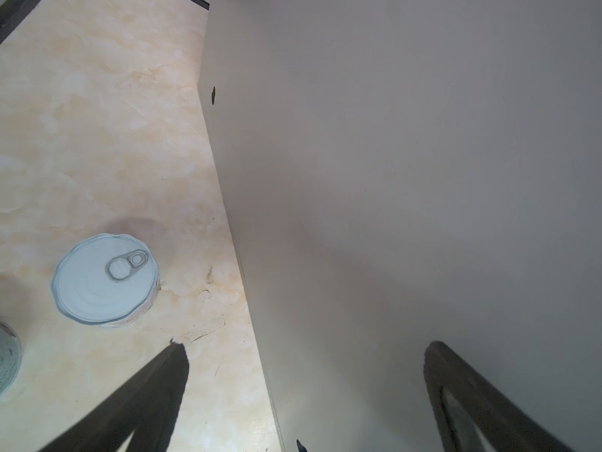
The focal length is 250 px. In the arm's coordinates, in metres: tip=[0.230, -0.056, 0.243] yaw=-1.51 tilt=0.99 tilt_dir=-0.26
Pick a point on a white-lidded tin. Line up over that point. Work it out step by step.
White-lidded tin: at (105, 284)
Where the gripper would land: (212, 352)
Offset right in the picture ≈ -0.103 m
Offset up in the picture ≈ 0.050 m
Picture right, in the arm's axes = (cos(yaw), sin(yaw)) = (cos(-1.51), sin(-1.51)) = (0.061, -0.998)
Picture up, in the arm's axes = (-sin(yaw), cos(yaw)) = (0.998, 0.061)
Move = offset right × picture right + offset up × picture up = -0.103 × (0.061, -0.998) + 0.050 × (0.998, 0.061) = (0.044, 0.106) m
Target = tip + move = (0.230, -0.056) + (0.044, 0.106) = (0.274, 0.050) m
Distance to move = √(0.044² + 0.106²) = 0.115 m
Lined up before the move (within 0.02 m)? 0.115 ≥ 0.02, so no
